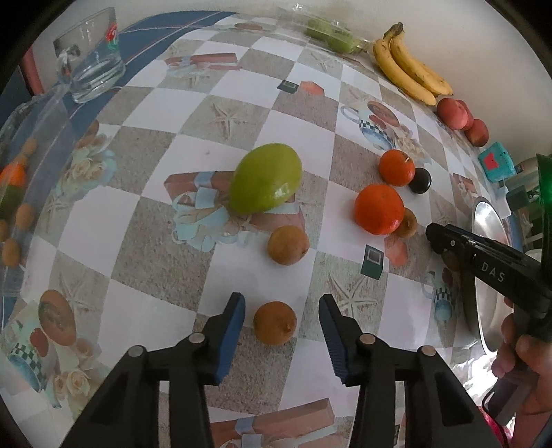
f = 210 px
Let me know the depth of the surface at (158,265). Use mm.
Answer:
121 mm
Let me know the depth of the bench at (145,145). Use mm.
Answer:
137 mm
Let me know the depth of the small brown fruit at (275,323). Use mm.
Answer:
110 mm
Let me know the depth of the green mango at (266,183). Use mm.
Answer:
118 mm
